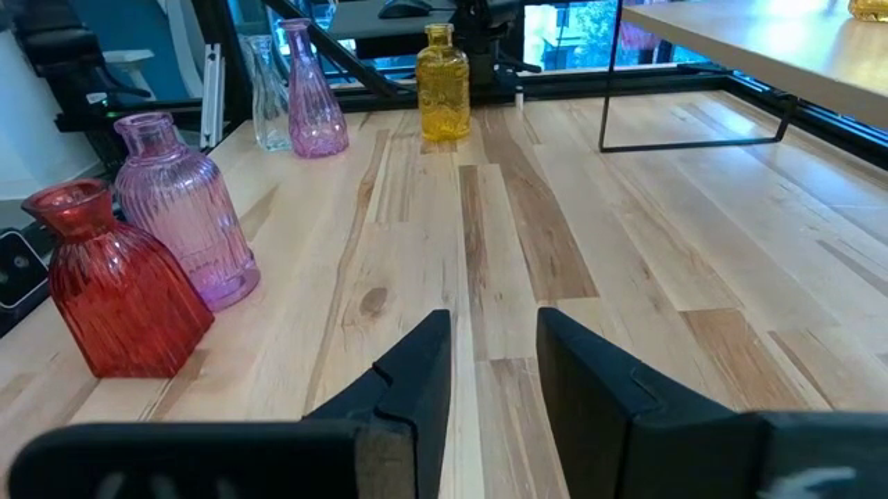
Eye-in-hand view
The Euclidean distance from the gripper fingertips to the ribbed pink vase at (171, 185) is 249 mm.
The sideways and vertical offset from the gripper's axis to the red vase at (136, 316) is 187 mm left and 66 mm down.
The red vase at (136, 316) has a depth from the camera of 249 mm.
